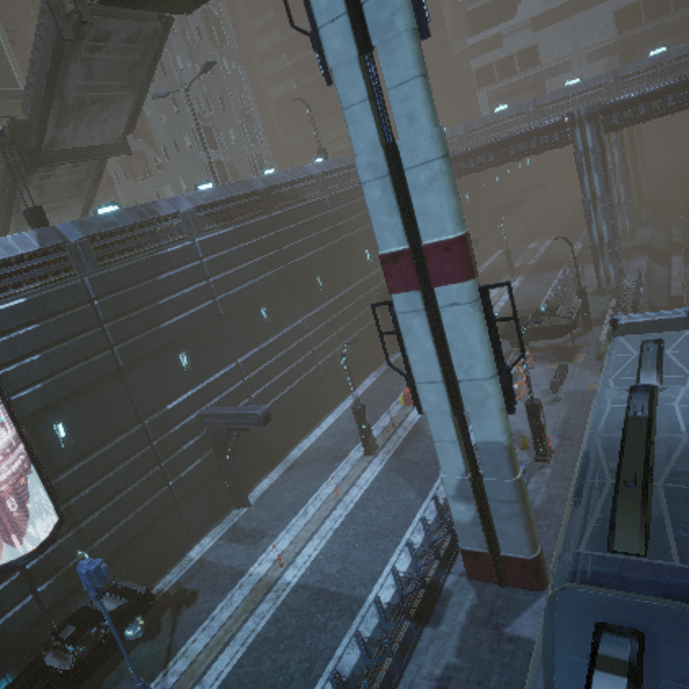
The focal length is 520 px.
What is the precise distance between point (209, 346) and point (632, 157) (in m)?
54.6

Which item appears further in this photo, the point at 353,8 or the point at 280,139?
the point at 280,139

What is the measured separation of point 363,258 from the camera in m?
36.2

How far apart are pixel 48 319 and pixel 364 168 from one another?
12.0 meters

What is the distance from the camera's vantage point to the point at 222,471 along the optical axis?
22865mm

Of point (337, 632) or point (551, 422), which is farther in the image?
point (551, 422)

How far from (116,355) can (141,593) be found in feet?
27.8

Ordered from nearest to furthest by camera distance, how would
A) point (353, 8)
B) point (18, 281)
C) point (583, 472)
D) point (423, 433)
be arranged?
point (353, 8), point (583, 472), point (18, 281), point (423, 433)

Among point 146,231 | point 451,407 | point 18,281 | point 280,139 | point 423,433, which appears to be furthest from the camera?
point 280,139

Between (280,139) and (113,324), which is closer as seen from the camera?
(113,324)

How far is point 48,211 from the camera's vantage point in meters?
25.1

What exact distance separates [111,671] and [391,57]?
63.4 ft

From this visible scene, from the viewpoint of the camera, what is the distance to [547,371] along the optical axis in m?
28.6

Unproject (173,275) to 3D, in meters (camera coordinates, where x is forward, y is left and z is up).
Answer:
(21.75, 7.41, 2.98)

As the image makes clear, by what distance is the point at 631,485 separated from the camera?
412 inches

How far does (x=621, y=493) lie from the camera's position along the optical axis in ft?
34.1

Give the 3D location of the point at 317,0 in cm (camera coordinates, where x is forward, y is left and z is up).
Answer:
(1173, 66, 774)

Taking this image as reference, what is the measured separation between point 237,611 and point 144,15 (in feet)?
74.1

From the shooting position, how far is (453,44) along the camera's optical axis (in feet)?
244

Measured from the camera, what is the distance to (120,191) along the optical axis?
1918 inches

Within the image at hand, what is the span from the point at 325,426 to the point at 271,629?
1385 cm

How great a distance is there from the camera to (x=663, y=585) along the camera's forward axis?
10820 millimetres

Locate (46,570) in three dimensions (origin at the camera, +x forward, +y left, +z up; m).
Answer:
(16.12, 9.80, -7.43)
